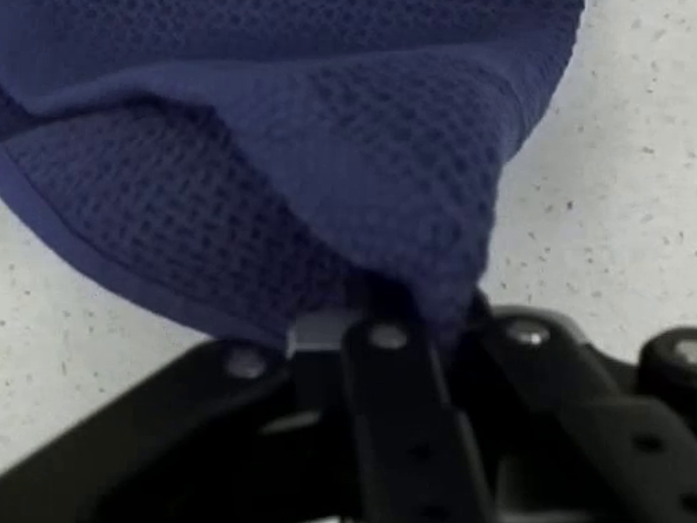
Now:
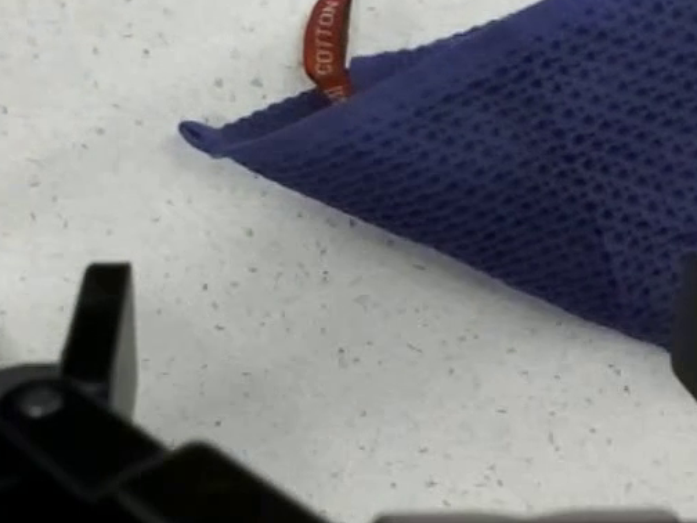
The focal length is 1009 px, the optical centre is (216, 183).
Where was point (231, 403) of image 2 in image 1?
out of view
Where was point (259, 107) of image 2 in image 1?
out of view
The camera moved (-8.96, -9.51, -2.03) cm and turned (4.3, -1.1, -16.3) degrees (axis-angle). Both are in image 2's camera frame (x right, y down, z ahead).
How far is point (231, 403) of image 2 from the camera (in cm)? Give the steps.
Same point in image 1: out of view, so can't triangulate
Depth by eye ≈ 36.2 cm
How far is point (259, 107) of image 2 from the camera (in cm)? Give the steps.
Same point in image 1: out of view, so can't triangulate
Depth by eye ≈ 32.3 cm
